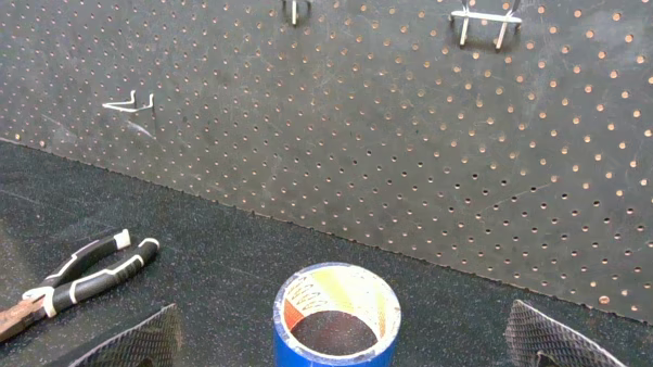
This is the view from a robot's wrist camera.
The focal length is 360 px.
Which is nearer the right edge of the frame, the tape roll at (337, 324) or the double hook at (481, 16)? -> The double hook
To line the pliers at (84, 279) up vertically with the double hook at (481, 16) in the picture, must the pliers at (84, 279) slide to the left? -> No
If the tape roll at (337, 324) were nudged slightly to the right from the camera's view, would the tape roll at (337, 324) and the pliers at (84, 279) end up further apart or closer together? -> Further apart
